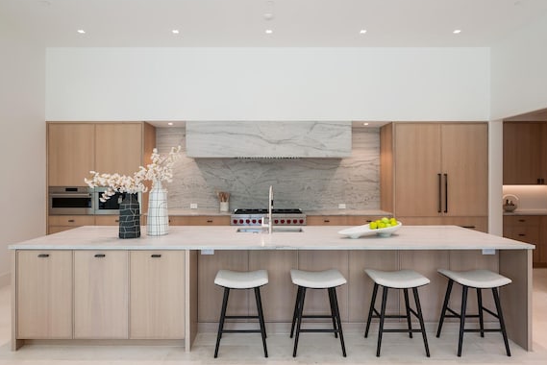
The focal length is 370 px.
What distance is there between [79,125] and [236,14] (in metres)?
2.77

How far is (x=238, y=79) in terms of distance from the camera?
535cm

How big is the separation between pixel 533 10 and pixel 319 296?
402 cm

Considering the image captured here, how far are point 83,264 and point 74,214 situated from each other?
8.88 feet

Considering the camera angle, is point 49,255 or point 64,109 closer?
point 49,255

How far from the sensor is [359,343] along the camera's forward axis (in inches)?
119

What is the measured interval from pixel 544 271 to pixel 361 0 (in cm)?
470

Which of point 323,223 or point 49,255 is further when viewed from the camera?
point 323,223

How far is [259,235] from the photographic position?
3.22m

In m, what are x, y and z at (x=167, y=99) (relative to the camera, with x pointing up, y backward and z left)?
(1.21, -5.34, 1.54)

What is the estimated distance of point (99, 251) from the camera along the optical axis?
2854 millimetres

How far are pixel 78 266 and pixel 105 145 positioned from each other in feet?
9.02

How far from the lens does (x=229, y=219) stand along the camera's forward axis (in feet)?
17.0

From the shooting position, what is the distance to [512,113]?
4.84 metres

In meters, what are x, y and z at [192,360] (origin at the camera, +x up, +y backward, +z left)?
(-1.32, -2.75, 0.60)

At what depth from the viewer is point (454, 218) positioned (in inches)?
205

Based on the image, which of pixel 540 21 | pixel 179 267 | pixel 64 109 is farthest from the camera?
pixel 64 109

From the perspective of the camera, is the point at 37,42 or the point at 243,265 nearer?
the point at 243,265

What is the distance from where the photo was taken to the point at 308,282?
2744 mm

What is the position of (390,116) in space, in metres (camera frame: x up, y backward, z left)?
(0.96, -5.34, -1.72)

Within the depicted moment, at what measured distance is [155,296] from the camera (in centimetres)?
286

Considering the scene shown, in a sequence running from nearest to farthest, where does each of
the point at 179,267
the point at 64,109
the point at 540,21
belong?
the point at 179,267 → the point at 540,21 → the point at 64,109

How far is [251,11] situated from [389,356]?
370cm
